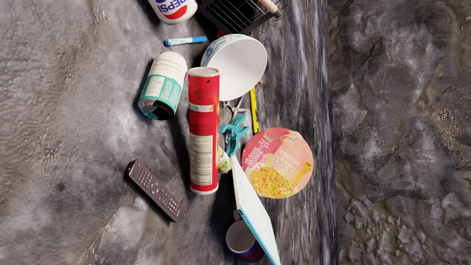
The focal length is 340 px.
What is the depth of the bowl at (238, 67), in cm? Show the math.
Opposite edges: (200, 66), (252, 37)
True size across the line of sight ≈ 12.1 cm
Size in pixels = √((252 − 200)² + (66 − 37)²) = 60 px
Depth = focal length × true size ÷ size in pixels = 340 × 12.1 ÷ 60 = 68.6 cm
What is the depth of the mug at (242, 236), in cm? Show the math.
Opposite edges: (233, 211), (263, 256)
True size across the line of sight ≈ 12.3 cm
Size in pixels = √((263 − 233)² + (256 − 211)²) = 54 px
Depth = focal length × true size ÷ size in pixels = 340 × 12.3 ÷ 54 = 77.4 cm
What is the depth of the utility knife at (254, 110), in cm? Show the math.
Opposite edges: (252, 88), (256, 133)
True size across the line of sight ≈ 12.6 cm
Size in pixels = √((256 − 252)² + (133 − 88)²) = 45 px
Depth = focal length × true size ÷ size in pixels = 340 × 12.6 ÷ 45 = 95.2 cm
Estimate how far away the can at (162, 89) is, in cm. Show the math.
Opposite edges: (172, 51), (153, 119)
True size across the line of sight ≈ 10.8 cm
Size in pixels = √((172 − 153)² + (119 − 51)²) = 71 px
Depth = focal length × true size ÷ size in pixels = 340 × 10.8 ÷ 71 = 51.7 cm
